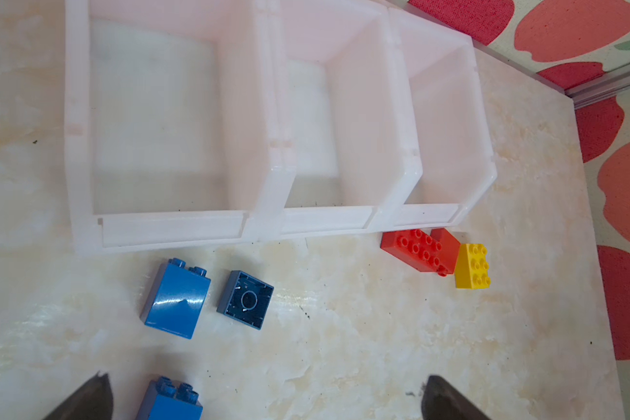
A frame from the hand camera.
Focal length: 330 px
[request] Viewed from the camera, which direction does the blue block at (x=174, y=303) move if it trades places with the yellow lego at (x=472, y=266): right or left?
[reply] right
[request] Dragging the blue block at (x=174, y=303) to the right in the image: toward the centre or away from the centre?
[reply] toward the centre
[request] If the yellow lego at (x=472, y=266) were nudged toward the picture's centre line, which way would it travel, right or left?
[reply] left
